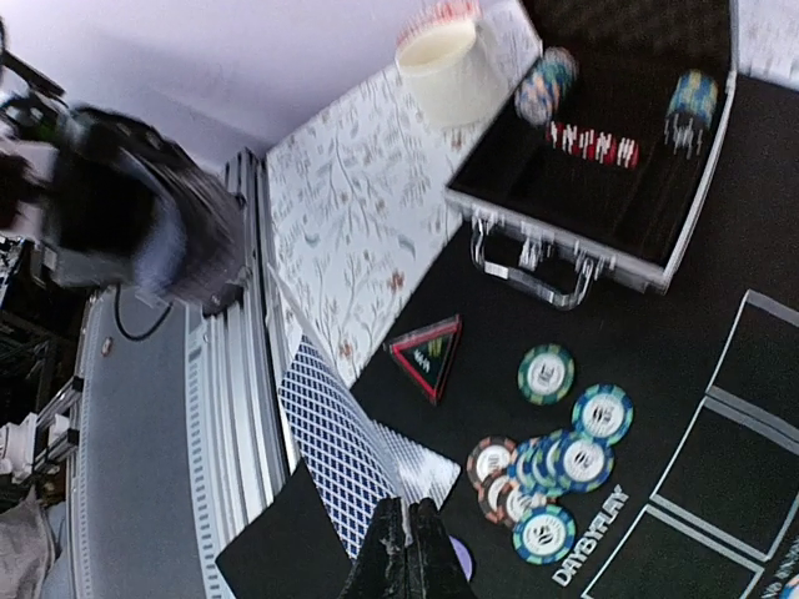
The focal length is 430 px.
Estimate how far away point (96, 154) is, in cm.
15.7
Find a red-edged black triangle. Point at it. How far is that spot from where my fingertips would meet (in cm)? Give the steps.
Where the fingertips would meet: at (407, 514), depth ≈ 9.3 cm
Red-edged black triangle: at (422, 352), depth ≈ 33.5 cm
Forward = object depth - fingertip depth = 33.5 - 9.3 = 24.2 cm
Right of the fingertips ≈ 1.5 cm
Down from the fingertips ≈ -0.9 cm
Distance = √(forward² + right² + down²) = √(24.2² + 1.5² + (-0.9)²) = 24.3 cm
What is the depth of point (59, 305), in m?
2.836
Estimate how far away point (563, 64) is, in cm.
34.4
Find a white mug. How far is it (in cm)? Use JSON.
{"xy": [453, 80], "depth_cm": 37.0}
